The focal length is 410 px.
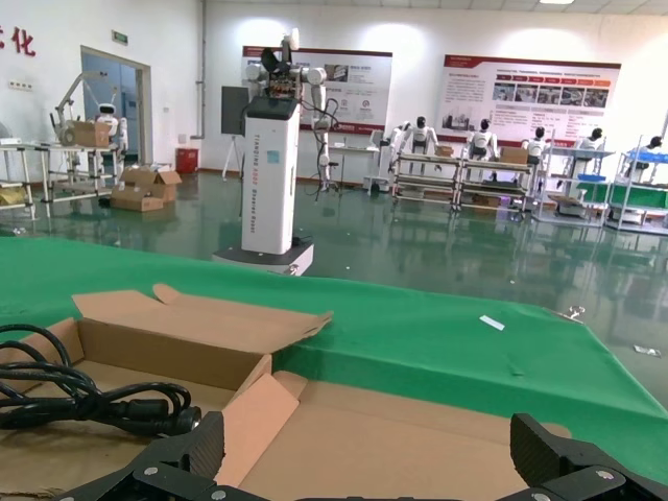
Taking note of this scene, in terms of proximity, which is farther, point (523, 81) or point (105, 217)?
point (523, 81)

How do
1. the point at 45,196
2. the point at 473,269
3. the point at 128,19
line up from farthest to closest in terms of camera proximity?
the point at 128,19 > the point at 45,196 > the point at 473,269

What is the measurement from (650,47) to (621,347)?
17.822ft

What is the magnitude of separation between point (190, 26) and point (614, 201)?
682.9 cm

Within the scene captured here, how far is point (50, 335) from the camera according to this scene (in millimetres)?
422

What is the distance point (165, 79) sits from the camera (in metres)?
6.305

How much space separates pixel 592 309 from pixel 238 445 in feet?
10.685

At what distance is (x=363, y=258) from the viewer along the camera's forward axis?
3.631 m

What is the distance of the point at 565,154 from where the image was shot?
5.889 m

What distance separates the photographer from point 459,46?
6094 mm

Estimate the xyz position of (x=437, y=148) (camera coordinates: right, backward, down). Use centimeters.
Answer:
(151.6, -609.5, -155.7)

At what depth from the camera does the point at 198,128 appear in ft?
23.252

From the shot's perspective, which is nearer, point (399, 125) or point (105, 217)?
point (105, 217)

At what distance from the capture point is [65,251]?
33.79 inches

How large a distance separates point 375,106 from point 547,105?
2573 millimetres

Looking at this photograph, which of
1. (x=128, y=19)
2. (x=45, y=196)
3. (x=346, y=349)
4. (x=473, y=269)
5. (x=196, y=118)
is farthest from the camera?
(x=196, y=118)

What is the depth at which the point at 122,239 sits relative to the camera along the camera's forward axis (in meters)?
3.652

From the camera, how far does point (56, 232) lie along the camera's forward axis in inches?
144.65

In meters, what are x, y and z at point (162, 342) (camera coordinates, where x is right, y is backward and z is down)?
(-0.199, -0.465, 0.103)

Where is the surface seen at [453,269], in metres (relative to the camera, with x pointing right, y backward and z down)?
(1.017, -3.549, 0.146)

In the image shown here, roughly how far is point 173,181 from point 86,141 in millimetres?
1032

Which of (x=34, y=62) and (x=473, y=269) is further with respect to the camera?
(x=34, y=62)

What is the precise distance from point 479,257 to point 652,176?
3.197 m
